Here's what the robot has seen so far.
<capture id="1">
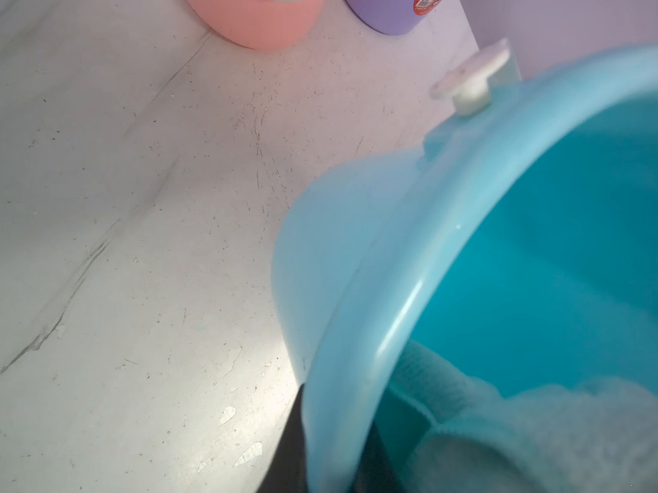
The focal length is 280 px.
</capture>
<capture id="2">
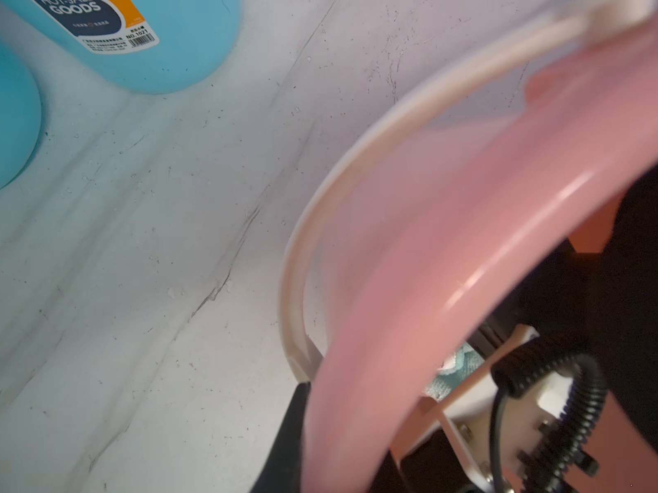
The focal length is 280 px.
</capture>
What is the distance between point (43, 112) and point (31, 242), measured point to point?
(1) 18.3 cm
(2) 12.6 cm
2
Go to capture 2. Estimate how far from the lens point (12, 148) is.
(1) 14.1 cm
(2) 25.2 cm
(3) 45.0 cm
2
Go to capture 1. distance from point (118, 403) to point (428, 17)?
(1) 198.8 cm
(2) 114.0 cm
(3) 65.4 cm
3
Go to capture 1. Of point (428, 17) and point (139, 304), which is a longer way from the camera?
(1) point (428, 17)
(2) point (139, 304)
1
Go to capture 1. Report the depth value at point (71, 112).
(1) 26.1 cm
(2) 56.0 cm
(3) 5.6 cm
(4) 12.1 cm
1
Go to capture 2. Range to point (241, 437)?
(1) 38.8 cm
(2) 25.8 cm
2
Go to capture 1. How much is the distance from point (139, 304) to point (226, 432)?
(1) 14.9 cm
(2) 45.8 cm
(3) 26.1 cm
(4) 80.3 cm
1
